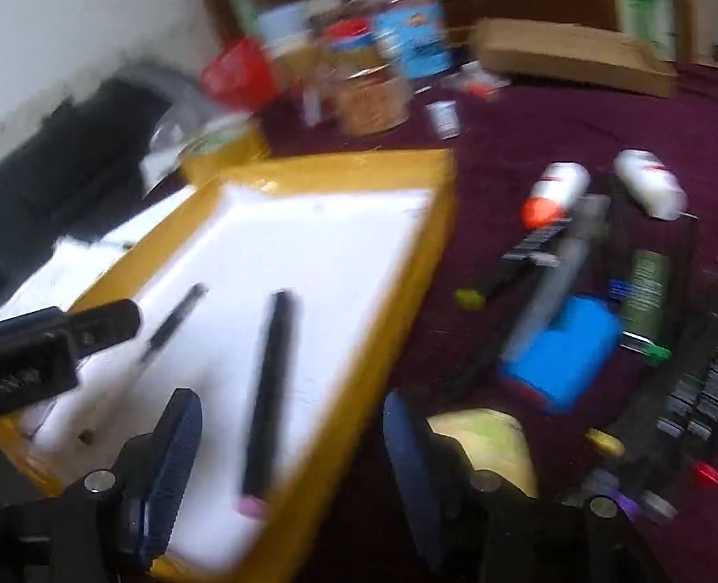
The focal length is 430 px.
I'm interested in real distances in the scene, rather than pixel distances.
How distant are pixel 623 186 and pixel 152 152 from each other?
101.3cm

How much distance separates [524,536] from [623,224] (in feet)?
0.879

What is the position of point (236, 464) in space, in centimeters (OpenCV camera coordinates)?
(-5.7, 8.4, 18.8)

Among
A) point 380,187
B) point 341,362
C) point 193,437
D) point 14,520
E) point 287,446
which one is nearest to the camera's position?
point 14,520

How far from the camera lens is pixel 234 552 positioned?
0.154m

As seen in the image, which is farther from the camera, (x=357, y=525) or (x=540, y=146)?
(x=540, y=146)

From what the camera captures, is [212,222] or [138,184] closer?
[212,222]

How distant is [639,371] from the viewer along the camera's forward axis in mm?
190

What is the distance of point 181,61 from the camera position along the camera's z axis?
151.6 centimetres

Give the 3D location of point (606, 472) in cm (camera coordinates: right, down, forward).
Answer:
(11.1, 7.6, 15.1)

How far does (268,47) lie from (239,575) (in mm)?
607

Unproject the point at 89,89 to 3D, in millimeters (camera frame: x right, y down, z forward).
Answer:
(-953, -756, 1201)

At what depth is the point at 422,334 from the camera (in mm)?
246

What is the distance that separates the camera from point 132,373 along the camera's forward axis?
0.249 metres

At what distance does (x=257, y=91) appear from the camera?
44.69 inches

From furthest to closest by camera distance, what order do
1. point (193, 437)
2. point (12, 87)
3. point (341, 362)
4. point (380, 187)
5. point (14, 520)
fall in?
point (12, 87) → point (380, 187) → point (341, 362) → point (193, 437) → point (14, 520)

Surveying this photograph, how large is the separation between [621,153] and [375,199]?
25.9 cm

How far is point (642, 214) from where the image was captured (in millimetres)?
277

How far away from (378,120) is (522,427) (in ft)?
1.242

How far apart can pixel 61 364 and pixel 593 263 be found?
278 mm

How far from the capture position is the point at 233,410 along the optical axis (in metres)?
0.214

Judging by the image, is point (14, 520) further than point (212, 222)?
No

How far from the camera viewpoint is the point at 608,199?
0.949 ft
